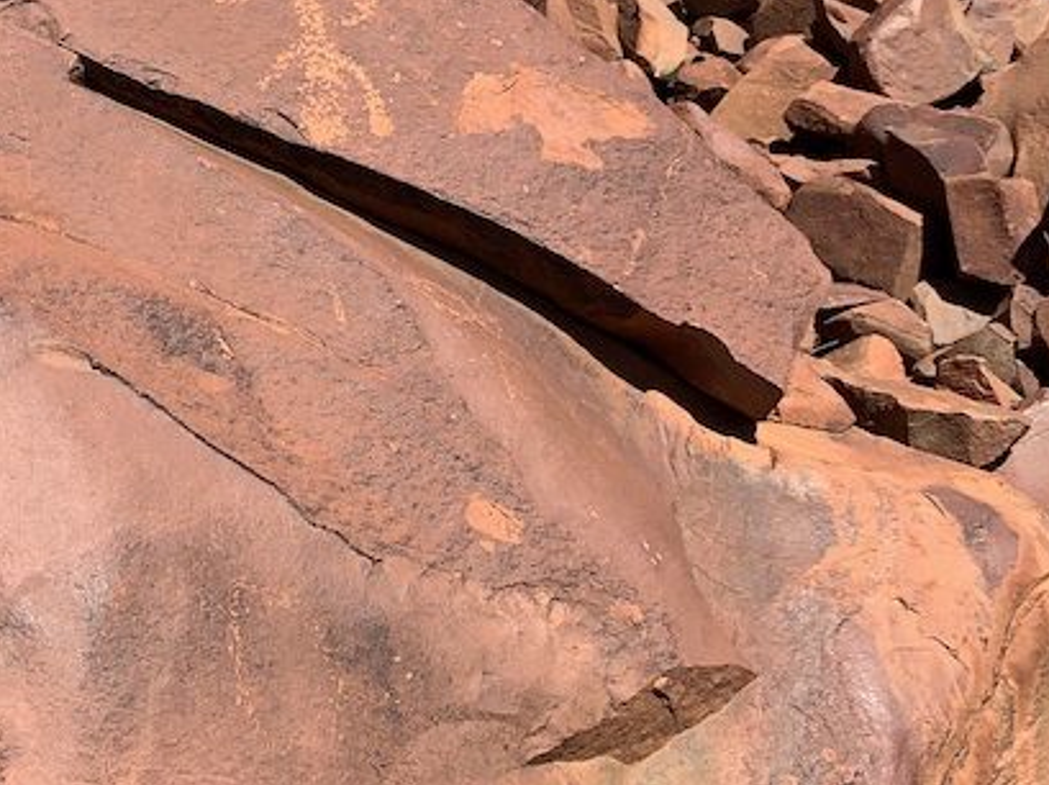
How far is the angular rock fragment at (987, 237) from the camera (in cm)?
375.6
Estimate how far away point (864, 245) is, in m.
3.72
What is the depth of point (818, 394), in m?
2.94
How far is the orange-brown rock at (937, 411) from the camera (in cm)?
300.4
